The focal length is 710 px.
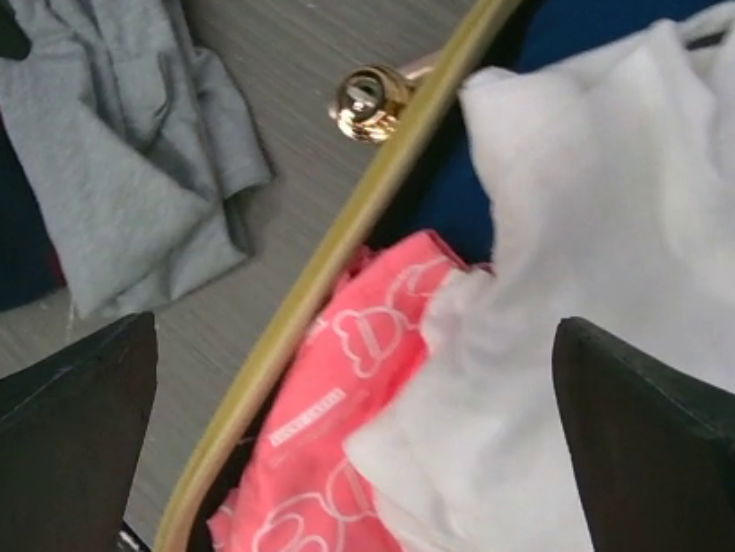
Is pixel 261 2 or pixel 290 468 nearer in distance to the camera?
pixel 290 468

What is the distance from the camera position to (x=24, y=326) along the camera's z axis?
0.502 metres

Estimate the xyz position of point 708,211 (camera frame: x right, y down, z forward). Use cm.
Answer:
(10.9, -2.1, 22.3)

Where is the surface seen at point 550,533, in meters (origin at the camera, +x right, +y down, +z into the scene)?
(0.067, 0.094, 0.262)

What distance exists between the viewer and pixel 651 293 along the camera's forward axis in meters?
0.238

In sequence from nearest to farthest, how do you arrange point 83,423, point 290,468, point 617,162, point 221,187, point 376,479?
point 83,423
point 617,162
point 376,479
point 290,468
point 221,187

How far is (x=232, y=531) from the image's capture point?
33.2 centimetres

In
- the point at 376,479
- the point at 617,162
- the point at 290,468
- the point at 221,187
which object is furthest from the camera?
the point at 221,187

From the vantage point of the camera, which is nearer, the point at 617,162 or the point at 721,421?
the point at 721,421

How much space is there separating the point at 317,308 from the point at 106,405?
184 millimetres

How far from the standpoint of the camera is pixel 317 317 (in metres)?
0.308

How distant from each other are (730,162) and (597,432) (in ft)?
0.447

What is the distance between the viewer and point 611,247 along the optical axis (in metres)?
0.235

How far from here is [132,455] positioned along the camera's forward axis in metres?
0.135

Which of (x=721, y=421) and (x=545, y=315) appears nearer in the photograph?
(x=721, y=421)

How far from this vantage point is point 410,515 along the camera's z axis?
11.11 inches

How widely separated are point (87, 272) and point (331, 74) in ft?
0.616

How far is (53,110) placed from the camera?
0.425 metres

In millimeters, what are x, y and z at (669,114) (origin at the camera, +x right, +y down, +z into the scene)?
(97, -52, 225)

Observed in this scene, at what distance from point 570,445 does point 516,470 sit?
0.134 m

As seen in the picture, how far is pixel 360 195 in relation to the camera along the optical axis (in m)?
0.290

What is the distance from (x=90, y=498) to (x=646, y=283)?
0.188 meters

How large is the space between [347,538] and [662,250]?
7.39 inches
